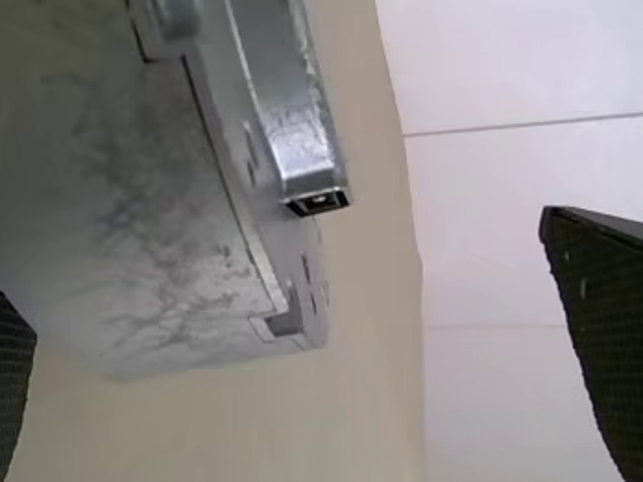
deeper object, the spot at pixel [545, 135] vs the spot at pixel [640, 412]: spot at pixel [545, 135]
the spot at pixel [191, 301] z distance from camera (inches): 3
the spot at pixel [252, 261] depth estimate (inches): 3
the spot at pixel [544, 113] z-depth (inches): 31
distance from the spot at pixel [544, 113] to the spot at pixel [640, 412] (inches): 30
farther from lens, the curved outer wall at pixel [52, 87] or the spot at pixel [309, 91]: spot at pixel [309, 91]
